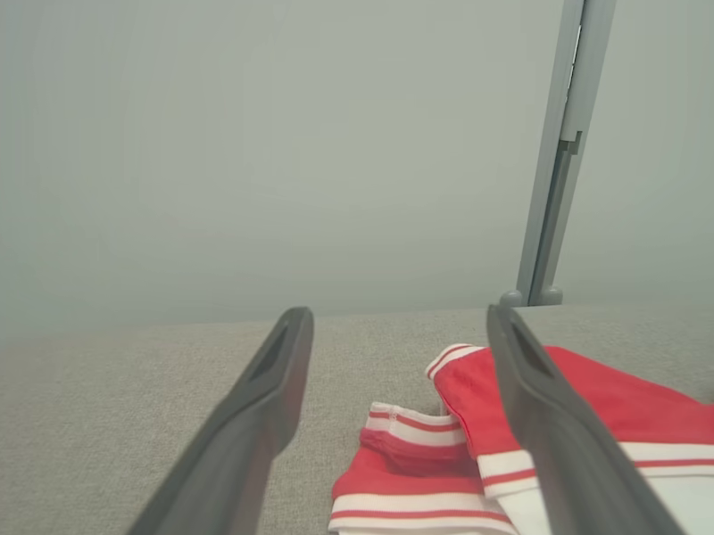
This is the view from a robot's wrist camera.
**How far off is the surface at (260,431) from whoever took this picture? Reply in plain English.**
Along the camera's viewing axis, the surface at (260,431) is 7.5 centimeters out.

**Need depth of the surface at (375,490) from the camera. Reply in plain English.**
The distance from the camera to the surface at (375,490) is 21.4 centimeters.

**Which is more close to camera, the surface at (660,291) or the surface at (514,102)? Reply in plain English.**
Between the surface at (514,102) and the surface at (660,291), the nearer to the camera turns out to be the surface at (514,102).

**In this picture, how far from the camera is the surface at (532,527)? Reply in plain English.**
Along the camera's viewing axis, the surface at (532,527) is 16.8 centimeters out.

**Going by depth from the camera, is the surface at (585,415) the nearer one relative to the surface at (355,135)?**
Yes.

